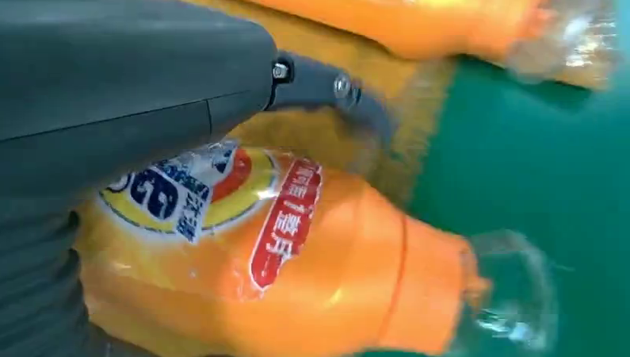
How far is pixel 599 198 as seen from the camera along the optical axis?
17.8cm

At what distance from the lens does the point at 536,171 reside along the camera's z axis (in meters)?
0.187

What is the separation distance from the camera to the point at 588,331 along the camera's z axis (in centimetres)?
14.6

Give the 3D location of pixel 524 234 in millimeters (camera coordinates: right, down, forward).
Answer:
(104, 28, 168)

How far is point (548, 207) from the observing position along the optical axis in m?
0.176

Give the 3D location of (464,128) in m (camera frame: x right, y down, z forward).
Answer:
(0.090, -0.030, 0.203)

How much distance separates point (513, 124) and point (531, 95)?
3.0 centimetres

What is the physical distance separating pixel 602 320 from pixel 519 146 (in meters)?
0.094

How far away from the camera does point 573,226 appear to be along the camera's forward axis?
0.170 meters

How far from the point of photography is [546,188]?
18.2cm

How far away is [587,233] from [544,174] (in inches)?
1.43

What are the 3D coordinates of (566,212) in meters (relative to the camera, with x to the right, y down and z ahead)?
(0.130, 0.017, 0.174)

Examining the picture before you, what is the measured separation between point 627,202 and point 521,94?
84 mm

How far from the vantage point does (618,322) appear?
14.7cm

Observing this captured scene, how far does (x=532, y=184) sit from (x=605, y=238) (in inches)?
1.59

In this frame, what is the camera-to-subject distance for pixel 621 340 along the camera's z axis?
14.4 cm

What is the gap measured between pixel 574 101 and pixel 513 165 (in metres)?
0.070

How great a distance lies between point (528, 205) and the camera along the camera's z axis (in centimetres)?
17.7
